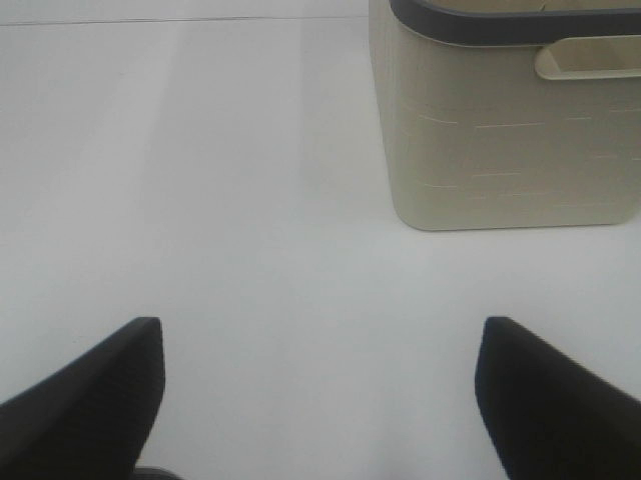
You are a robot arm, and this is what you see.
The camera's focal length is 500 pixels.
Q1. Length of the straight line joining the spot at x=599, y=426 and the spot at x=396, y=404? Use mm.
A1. 316

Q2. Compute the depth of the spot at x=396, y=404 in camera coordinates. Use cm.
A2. 37.3

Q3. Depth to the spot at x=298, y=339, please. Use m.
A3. 0.407

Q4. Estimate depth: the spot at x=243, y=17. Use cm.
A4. 73.3

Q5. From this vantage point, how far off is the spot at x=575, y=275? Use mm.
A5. 445

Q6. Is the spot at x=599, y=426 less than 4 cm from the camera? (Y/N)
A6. N

